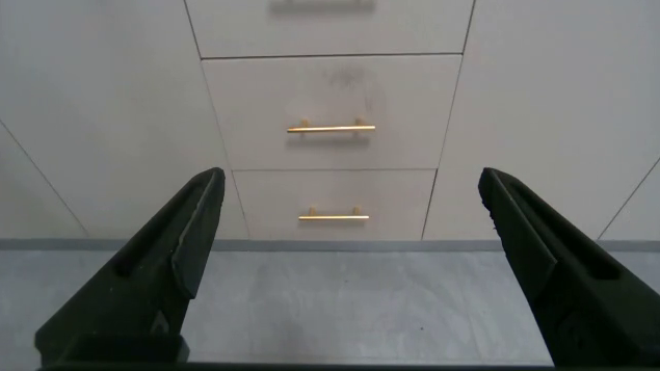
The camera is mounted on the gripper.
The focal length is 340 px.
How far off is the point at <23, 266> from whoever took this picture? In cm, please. 85.4 centimeters
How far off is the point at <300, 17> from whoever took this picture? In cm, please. 49.5 centimeters
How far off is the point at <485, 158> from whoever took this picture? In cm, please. 67.3 centimeters
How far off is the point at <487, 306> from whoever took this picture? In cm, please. 78.1 centimeters
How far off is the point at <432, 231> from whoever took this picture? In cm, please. 84.4 centimeters
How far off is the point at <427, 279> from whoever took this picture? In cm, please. 82.5 centimeters
